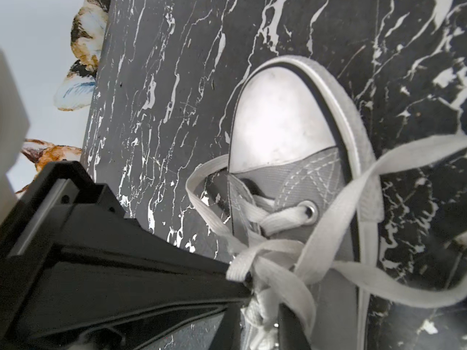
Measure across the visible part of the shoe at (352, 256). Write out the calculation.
Real size ≈ 19.4 cm
Opposite edges: (186, 188), (458, 301)
Apparent size = √((458 − 186)² + (301 − 188)²) = 295 px
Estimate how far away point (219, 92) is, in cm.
21.5
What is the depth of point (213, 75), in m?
0.222
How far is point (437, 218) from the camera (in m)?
0.110
